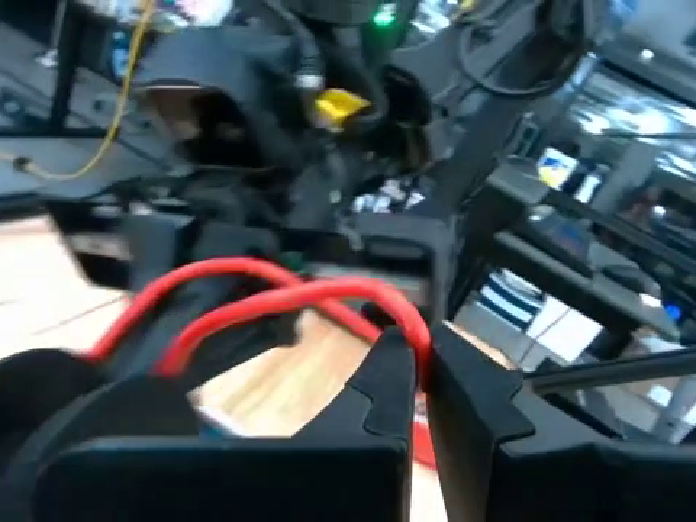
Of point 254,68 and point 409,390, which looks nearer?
point 409,390

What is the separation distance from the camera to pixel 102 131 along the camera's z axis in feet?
9.754

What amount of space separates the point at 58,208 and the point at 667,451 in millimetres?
242

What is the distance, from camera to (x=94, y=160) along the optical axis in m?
2.654

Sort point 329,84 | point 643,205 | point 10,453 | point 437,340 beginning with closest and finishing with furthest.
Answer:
1. point 437,340
2. point 10,453
3. point 329,84
4. point 643,205

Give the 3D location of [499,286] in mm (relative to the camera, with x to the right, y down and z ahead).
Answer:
(1006, 168, 3073)

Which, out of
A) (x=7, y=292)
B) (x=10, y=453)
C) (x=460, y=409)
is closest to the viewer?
(x=460, y=409)

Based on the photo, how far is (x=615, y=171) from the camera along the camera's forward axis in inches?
127.15

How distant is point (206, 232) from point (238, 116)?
4.7 centimetres

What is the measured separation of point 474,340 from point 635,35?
3395 mm

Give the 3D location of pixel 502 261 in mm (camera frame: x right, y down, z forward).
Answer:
(296, 1, 887)

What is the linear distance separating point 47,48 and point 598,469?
4829mm

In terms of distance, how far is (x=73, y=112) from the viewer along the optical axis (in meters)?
3.001

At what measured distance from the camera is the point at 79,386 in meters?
0.135

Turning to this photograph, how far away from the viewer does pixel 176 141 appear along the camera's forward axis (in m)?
0.187

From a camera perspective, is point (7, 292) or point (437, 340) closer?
point (437, 340)

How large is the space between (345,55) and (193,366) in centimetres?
14.5

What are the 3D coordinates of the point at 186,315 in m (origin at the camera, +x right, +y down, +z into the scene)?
(-0.056, 0.019, 0.166)

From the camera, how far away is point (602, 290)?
2.757 ft

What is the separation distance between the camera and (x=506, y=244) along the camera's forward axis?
873 millimetres

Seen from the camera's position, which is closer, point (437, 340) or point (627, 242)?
point (437, 340)

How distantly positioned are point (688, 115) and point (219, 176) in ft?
12.430

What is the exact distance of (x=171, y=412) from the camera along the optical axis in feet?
0.423
